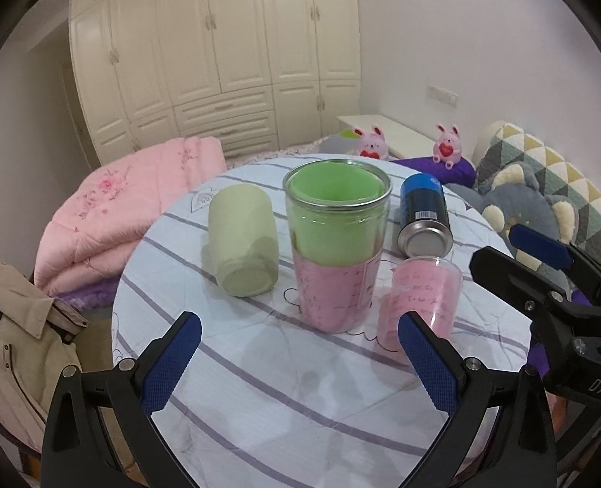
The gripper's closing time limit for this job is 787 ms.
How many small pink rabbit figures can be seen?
Two

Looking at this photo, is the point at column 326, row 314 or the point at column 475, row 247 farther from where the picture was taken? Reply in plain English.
The point at column 475, row 247.

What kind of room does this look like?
A bedroom

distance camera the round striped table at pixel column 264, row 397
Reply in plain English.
About 16.3 cm from the camera.

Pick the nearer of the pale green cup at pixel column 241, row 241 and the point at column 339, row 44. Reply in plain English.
The pale green cup at pixel column 241, row 241, by the look of it.

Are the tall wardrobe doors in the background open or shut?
The wardrobe doors are shut.

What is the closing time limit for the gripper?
787 ms

